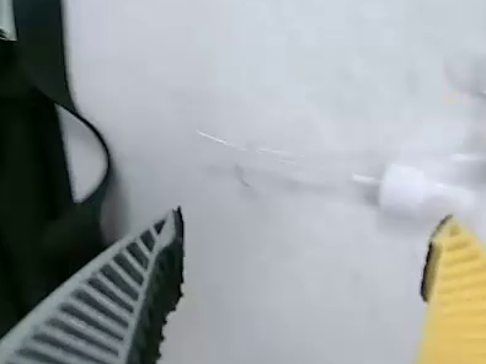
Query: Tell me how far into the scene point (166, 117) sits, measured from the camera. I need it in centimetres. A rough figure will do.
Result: Approximately 35 cm.
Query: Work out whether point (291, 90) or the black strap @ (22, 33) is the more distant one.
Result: The black strap @ (22, 33).
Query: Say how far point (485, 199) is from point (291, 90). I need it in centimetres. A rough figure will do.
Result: Approximately 11 cm.
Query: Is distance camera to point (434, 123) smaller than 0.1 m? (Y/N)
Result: N.
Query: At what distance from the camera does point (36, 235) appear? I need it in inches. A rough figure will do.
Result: Approximately 14 in.
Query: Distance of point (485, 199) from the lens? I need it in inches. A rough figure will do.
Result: Approximately 10 in.
